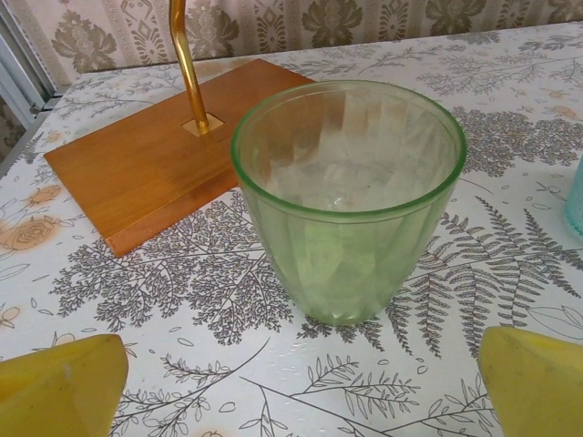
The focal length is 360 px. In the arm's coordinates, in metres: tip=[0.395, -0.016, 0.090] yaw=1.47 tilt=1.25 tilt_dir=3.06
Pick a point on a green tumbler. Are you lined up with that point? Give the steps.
Green tumbler: at (348, 195)
Spot straight below the gripper: (313, 430)
Gap right in the image ≈ 0.025 m
Gap up in the image ≈ 0.103 m
Image right, in the arm's axes = (cos(yaw), sin(yaw)) = (cos(1.47), sin(1.47)) = (0.101, 0.995)
Image up, in the arm's axes = (-sin(yaw), cos(yaw)) = (-0.995, 0.101)
Move = gap right * image right + gap up * image up = 0.025 * (0.101, 0.995) + 0.103 * (-0.995, 0.101) = (-0.100, 0.035) m
Goal = tip + move = (0.395, -0.016) + (-0.100, 0.035) = (0.295, 0.019) m
Distance to move = sqrt((-0.100)^2 + 0.035^2) = 0.106 m
Lined up (within 0.02 m)? 0.106 >= 0.02, so no
